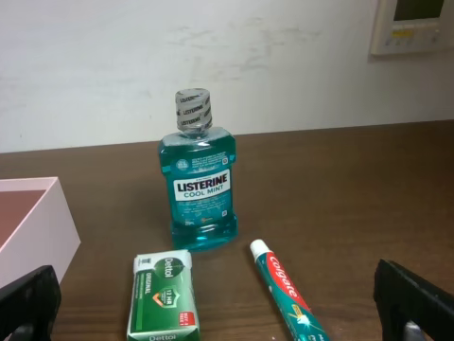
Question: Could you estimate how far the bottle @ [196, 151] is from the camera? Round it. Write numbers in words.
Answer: twenty-nine centimetres

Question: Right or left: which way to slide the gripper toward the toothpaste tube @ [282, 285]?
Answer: right

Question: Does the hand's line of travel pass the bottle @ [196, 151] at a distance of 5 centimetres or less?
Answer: yes

